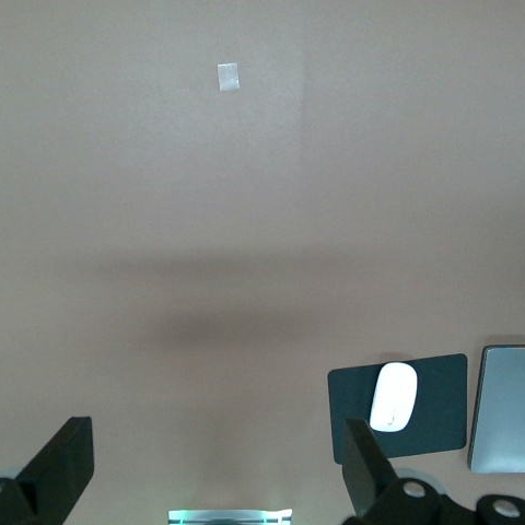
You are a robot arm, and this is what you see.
[request] Where, left or right, would the white mouse be in a left-right mirrored copy of the picture?
[reply] Left.
[request] Would lifting the white mouse straight up in the picture leave it on the right side of the image?
[reply] Yes.
